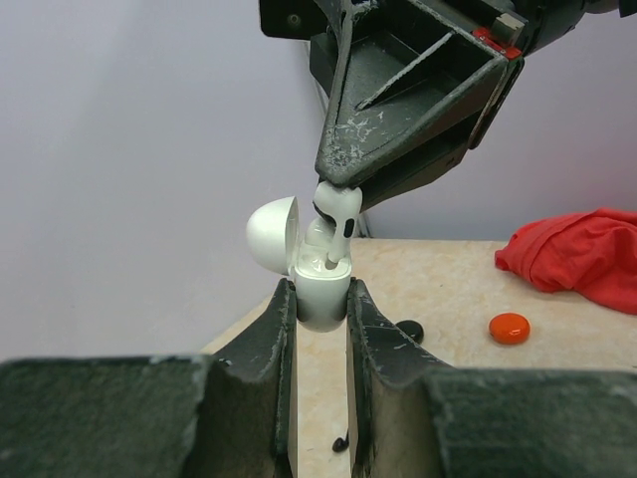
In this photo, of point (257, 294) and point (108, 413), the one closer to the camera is point (108, 413).
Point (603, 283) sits 50.7 cm from the camera.
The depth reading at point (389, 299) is 67.9 cm.
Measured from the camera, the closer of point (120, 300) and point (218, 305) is point (120, 300).
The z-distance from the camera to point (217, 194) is 73.6 cm.
